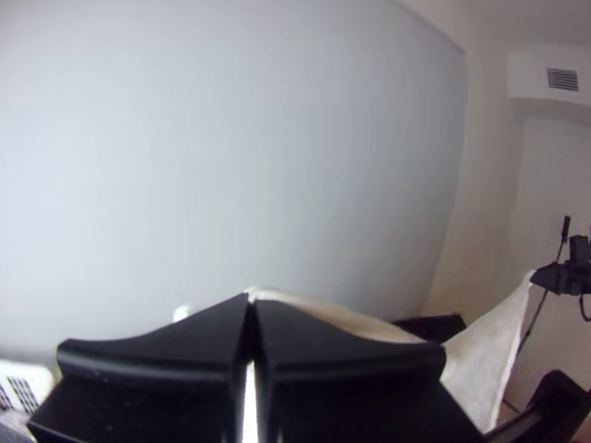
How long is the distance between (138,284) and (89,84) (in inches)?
21.26

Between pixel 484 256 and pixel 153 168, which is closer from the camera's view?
pixel 153 168

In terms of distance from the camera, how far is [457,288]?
4.492 feet

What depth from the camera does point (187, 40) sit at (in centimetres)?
55.2

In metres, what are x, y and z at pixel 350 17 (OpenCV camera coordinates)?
(0.200, -0.634, 0.711)

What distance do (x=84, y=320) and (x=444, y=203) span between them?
1.39 meters

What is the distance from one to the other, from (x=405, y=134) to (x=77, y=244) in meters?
1.07

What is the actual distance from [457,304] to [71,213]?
1.83 meters

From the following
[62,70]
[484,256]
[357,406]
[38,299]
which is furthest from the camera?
[484,256]

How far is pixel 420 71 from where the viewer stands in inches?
34.66

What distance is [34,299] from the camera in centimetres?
52.5

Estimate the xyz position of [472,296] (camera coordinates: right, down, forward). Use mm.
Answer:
(1143, 455, 1500)

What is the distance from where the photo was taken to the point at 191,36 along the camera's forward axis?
0.55 m

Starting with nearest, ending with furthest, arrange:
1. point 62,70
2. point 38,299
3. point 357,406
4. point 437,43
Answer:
point 357,406
point 62,70
point 38,299
point 437,43

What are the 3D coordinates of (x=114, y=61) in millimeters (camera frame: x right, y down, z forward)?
(-411, -390, 491)

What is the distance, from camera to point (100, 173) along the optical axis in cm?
55.3

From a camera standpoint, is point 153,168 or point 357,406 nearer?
point 357,406

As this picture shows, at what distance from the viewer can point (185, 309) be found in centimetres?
73.4

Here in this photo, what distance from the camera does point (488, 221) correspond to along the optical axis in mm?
1365

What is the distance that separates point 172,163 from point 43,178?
35.0cm

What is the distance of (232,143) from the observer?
2.220 feet

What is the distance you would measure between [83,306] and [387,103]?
112.1 centimetres
